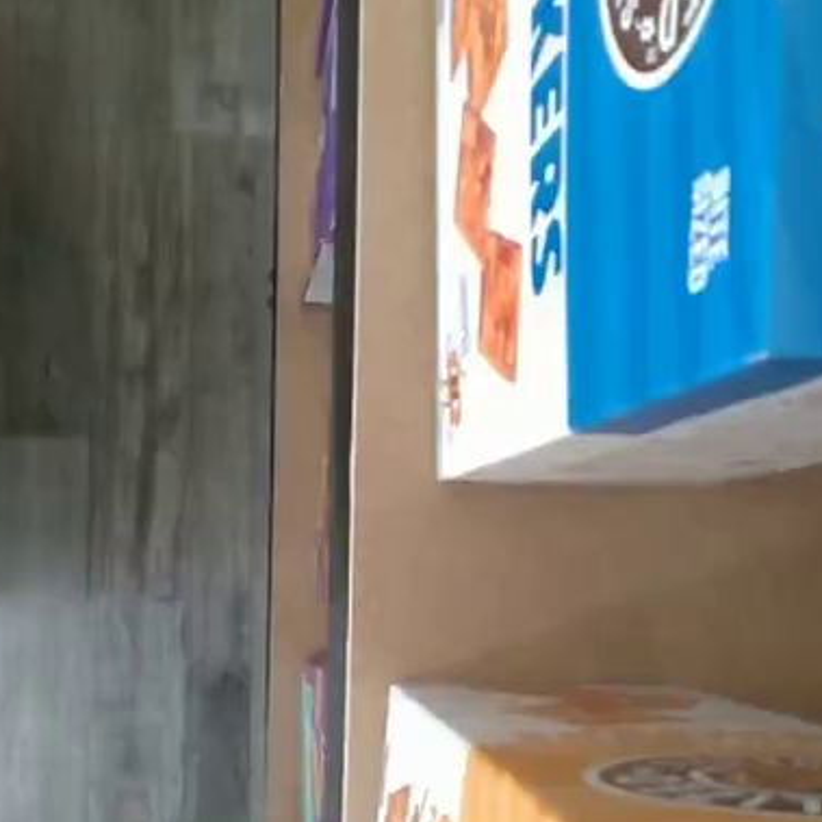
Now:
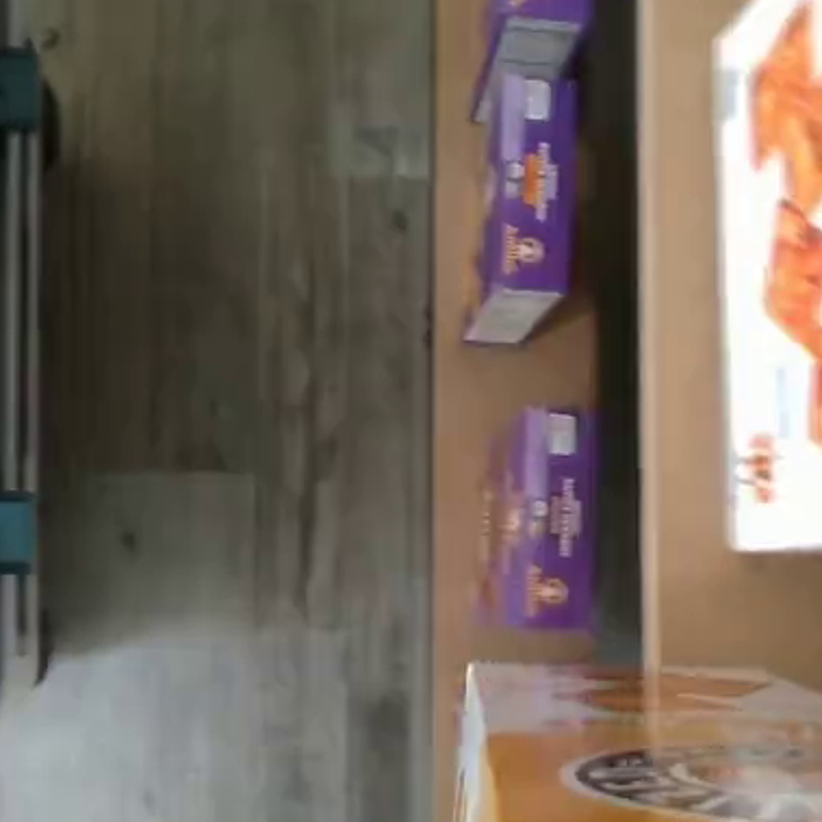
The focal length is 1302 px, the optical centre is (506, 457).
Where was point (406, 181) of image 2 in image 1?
[254, 140]
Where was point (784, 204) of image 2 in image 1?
[466, 107]
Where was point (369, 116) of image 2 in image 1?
[215, 71]
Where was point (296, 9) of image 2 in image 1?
out of view
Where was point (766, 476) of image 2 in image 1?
[456, 396]
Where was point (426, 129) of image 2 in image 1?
[274, 86]
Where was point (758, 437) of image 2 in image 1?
[451, 355]
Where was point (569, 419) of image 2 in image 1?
hidden
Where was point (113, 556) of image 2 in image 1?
out of view
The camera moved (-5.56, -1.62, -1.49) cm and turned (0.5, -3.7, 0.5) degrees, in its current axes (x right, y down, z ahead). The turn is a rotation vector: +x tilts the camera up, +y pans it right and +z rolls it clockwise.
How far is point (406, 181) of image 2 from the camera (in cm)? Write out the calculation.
Same point in image 1: (254, 140)
Lens distortion: small
With the camera's turn undone = (254, 140) rotated by (-0.5, 3.7, -0.5) degrees = (338, 157)
Disparity in x = 338 - 406 = -68 px
Pixels from centre = 338 - 506 = -168 px
Depth = (focal length * move right - pixels from centre * move ahead) / disparity = (1302 * (-5.56) - (-168) * (-1.49)) / (-68) = (-7239.12 - 250.32) / (-68) = -7489.44 / (-68) = 110.1 cm
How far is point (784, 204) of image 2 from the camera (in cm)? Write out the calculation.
Same point in image 1: (466, 107)
Lens distortion: small
With the camera's turn undone = (466, 107) rotated by (-0.5, 3.7, -0.5) degrees = (547, 119)
Disparity in x = 547 - 784 = -237 px
Pixels from centre = 547 - 506 = 41 px
Depth = (focal length * move right - pixels from centre * move ahead) / disparity = (1302 * (-5.56) - 41 * (-1.49)) / (-237) = (-7239.12 - (-61.09)) / (-237) = -7178.03 / (-237) = 30.3 cm
